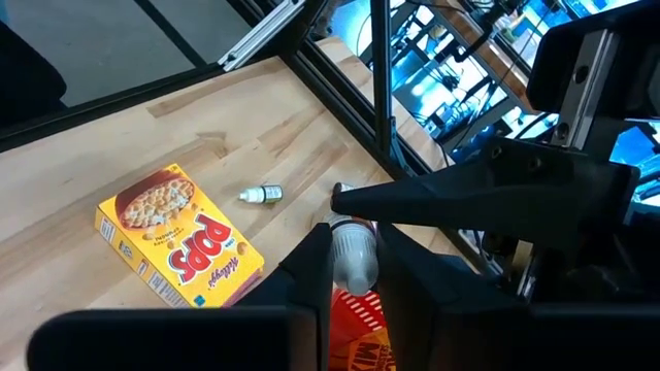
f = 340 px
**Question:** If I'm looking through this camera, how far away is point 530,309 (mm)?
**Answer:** 37 millimetres

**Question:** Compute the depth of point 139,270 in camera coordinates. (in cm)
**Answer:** 27.1 centimetres

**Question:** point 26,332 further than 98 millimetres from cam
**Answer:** yes

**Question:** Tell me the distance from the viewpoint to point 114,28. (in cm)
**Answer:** 133.3 centimetres

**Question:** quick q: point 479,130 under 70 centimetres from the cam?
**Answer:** no

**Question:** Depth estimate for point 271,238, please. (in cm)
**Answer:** 36.3 centimetres

